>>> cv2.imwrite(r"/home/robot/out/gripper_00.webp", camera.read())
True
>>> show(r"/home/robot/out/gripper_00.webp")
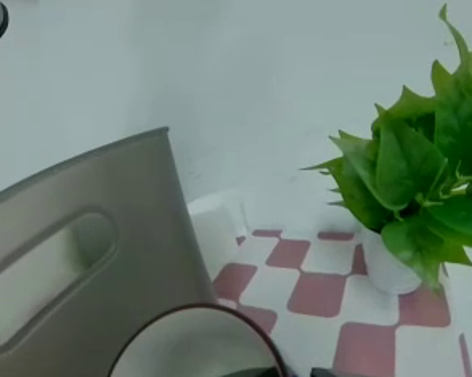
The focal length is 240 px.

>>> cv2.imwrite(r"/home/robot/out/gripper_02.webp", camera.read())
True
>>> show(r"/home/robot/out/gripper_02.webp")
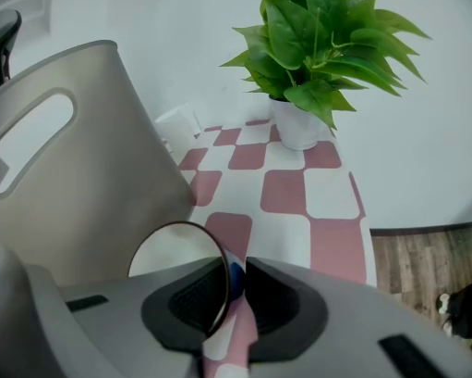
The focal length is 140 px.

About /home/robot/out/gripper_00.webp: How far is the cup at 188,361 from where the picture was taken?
around 11.9 cm
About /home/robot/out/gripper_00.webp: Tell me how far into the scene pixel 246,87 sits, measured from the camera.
around 42.9 cm
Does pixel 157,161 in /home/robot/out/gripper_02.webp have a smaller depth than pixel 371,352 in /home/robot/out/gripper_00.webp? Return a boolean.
true
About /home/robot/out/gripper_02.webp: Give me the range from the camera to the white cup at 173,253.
around 12.6 cm
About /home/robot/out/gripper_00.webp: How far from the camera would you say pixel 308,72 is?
around 36.6 cm
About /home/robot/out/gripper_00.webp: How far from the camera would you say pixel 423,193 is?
around 15.7 cm
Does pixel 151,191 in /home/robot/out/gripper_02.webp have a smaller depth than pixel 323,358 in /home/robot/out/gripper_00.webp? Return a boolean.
true
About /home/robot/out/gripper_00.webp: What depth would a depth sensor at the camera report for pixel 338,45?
around 33.0 cm
